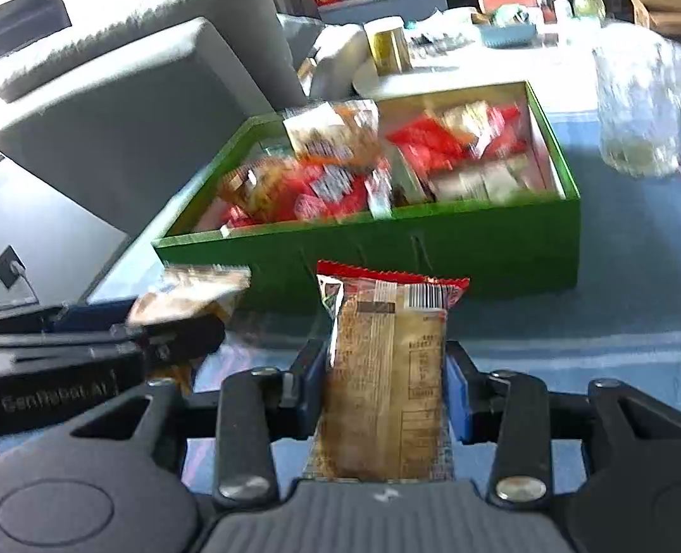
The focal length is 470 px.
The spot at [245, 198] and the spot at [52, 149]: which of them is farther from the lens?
The spot at [52, 149] lies farther out.

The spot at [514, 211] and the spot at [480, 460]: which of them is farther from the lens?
The spot at [514, 211] lies farther out.

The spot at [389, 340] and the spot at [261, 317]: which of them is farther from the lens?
The spot at [261, 317] lies farther out.

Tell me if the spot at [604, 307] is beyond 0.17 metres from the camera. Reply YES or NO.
YES

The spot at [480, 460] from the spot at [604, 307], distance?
It's about 0.117 metres.

